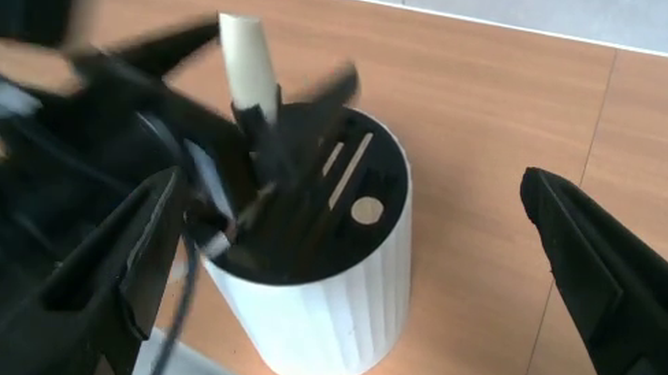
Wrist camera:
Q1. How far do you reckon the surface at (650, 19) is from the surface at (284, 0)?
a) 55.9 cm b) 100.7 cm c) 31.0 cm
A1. a) 55.9 cm

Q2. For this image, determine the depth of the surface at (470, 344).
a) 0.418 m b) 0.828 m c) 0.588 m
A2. a) 0.418 m

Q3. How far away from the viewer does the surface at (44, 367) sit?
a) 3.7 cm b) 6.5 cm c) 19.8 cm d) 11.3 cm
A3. b) 6.5 cm

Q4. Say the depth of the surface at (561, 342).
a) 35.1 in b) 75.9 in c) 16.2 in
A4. c) 16.2 in

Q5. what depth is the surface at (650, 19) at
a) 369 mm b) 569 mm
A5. b) 569 mm

